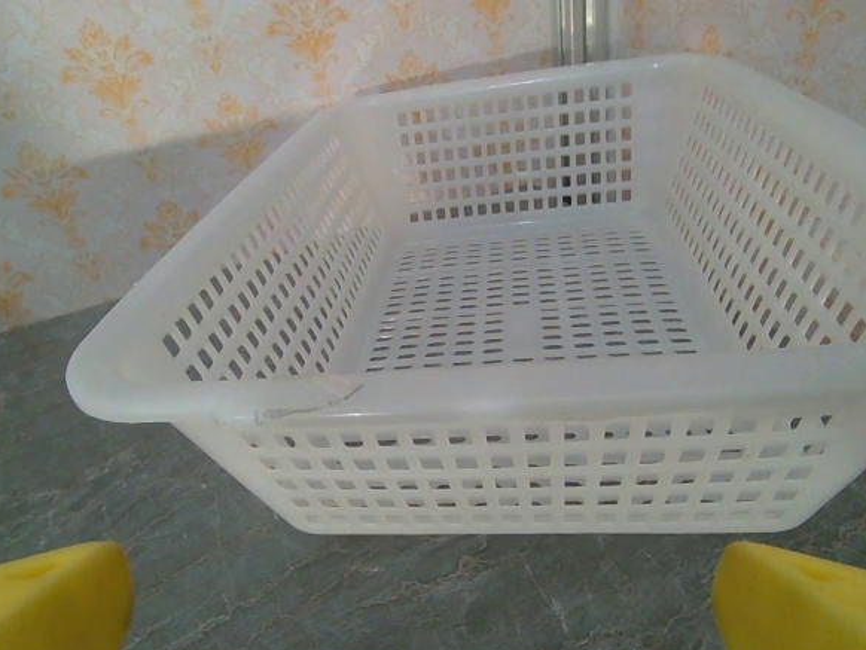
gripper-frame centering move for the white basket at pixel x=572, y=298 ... Right by 8.8 centimetres / down by 4.8 centimetres.
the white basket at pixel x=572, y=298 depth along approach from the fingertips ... 25.2 centimetres.
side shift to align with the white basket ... Right by 8.8 centimetres.
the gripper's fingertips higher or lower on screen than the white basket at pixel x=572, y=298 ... Lower.
